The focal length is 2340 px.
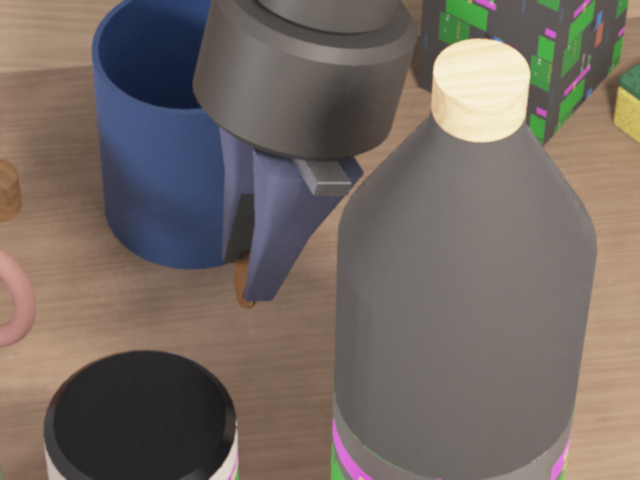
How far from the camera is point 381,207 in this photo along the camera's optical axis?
768 millimetres

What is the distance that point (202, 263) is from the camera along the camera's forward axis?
3.568ft

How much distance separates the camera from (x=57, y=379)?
1046mm

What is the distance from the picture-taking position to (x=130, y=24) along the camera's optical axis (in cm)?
107.1

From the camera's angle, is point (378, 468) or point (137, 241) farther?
point (137, 241)

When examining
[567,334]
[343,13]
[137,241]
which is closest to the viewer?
[567,334]

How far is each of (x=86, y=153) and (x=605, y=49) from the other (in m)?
0.26

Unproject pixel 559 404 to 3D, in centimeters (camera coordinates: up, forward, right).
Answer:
(-5.7, 81.4, 8.3)

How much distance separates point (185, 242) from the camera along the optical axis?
1076 mm

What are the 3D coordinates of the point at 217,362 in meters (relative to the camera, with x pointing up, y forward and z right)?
(-0.055, 1.053, -0.046)

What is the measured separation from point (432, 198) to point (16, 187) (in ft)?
1.29

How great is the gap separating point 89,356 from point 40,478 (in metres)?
0.07

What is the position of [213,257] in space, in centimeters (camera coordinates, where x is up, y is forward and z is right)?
(-0.8, 108.6, -4.9)

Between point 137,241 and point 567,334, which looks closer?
point 567,334

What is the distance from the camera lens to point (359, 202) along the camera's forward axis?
0.78m

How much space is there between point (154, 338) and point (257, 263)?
167 mm

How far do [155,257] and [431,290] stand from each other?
1.145 ft

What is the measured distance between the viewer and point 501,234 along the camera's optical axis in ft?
2.46

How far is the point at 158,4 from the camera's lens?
1073mm

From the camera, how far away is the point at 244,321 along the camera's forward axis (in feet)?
3.51

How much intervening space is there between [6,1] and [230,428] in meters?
0.40

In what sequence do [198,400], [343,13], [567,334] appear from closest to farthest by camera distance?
[567,334]
[343,13]
[198,400]
